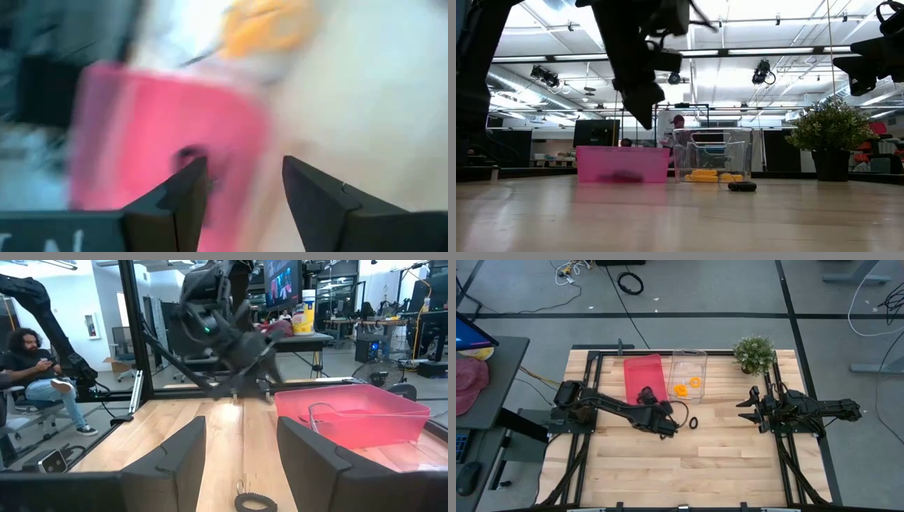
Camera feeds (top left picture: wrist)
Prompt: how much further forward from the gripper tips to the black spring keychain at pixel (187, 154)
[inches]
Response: 6.1 in

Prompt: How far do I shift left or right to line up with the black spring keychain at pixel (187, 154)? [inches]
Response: Left: 2.3 in

